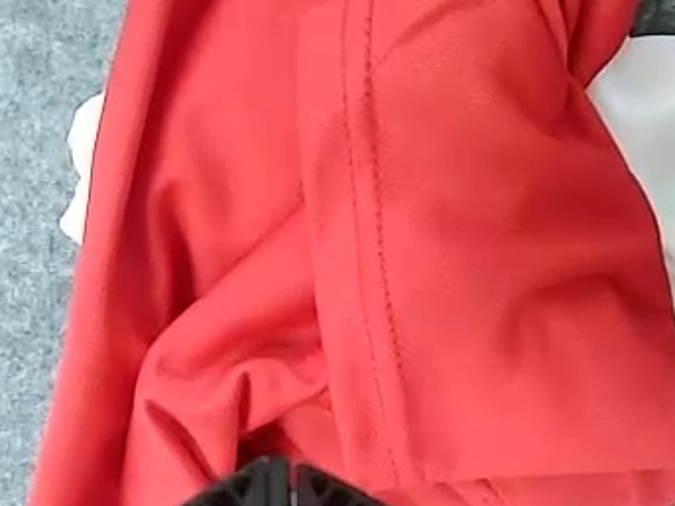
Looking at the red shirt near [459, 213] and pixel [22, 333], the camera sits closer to the red shirt near [459, 213].
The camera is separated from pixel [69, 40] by 10.6 in.
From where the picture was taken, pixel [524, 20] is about 7.0 in away.
